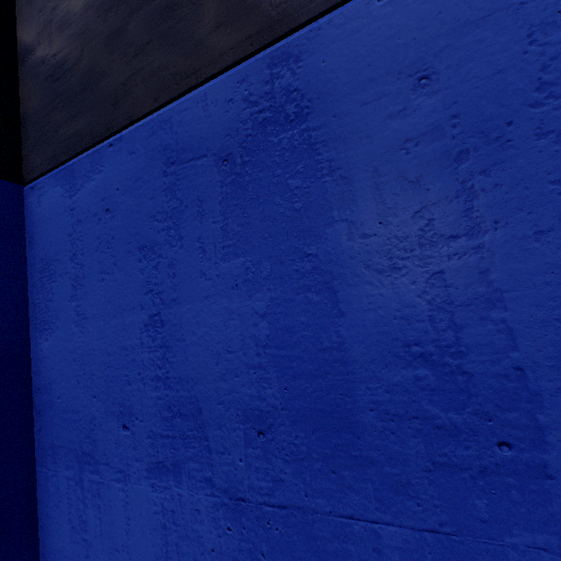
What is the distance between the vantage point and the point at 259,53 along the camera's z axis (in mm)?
1590

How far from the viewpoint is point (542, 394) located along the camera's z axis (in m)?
1.02

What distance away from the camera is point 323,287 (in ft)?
4.47

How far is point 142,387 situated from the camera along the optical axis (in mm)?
1829

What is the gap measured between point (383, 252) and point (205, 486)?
1606 mm

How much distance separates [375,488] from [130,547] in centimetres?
171

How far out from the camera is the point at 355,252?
131 centimetres

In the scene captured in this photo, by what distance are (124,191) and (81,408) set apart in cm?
162

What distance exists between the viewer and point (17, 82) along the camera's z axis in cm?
265

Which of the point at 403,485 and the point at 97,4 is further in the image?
the point at 97,4

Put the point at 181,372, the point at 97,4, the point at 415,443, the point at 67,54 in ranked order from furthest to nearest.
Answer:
1. the point at 67,54
2. the point at 97,4
3. the point at 181,372
4. the point at 415,443

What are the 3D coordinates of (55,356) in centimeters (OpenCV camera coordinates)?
(-179, 60, 223)

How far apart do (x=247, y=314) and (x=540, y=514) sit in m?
1.39

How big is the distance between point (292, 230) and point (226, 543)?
1.73 metres

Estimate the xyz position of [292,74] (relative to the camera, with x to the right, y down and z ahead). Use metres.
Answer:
(0.06, -1.09, 1.48)

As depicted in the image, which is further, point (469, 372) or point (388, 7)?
point (388, 7)

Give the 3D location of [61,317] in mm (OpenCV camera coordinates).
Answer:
(-1730, 295, 2219)

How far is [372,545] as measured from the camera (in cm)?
122

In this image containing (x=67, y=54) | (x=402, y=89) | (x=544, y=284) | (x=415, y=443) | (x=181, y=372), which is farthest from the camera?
(x=67, y=54)

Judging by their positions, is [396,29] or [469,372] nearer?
[469,372]

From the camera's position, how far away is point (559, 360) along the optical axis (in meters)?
1.00

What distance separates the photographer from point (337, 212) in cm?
135

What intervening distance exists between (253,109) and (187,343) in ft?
4.62
